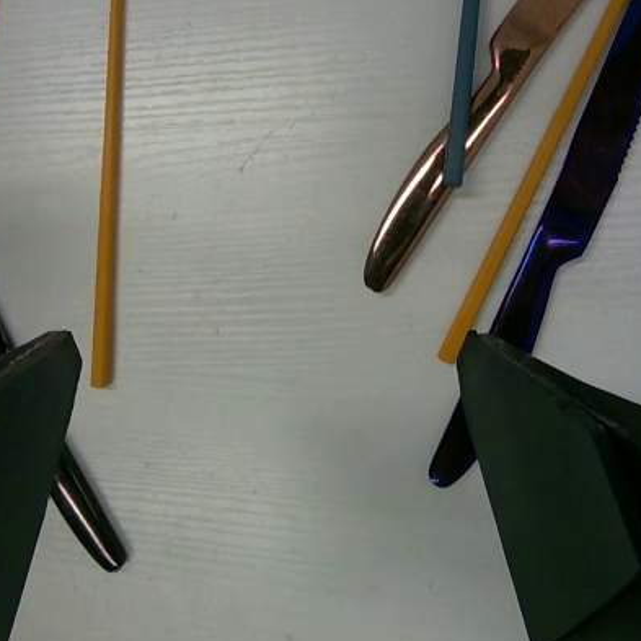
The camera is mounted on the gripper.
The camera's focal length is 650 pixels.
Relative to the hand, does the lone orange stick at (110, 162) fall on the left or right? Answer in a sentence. The lateral correction needed for the lone orange stick at (110, 162) is to the left.
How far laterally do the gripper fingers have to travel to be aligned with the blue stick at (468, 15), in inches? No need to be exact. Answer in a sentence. The lateral move that lines the hand up with the blue stick at (468, 15) is 3 inches right.
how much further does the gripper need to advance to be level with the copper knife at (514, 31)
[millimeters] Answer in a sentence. The axial distance from the jaws to the copper knife at (514, 31) is 135 millimeters.
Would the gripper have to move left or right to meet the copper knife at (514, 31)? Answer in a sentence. Compared with the jaws, the copper knife at (514, 31) is off to the right.
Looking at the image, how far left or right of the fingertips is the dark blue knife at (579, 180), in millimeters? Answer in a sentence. Measured left/right from the fingertips, the dark blue knife at (579, 180) sits 113 millimeters right.
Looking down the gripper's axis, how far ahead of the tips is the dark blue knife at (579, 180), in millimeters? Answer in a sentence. Along the tool axis, the dark blue knife at (579, 180) sits beyond the tool tip by 91 millimeters.
